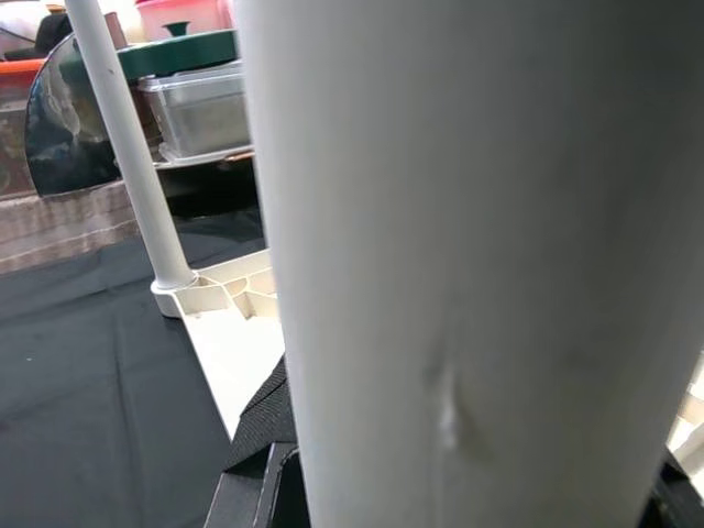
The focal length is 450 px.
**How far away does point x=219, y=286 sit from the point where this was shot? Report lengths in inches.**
18.9

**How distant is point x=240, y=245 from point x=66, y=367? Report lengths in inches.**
10.1

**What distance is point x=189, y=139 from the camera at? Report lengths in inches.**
29.5

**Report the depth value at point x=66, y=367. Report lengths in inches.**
17.2

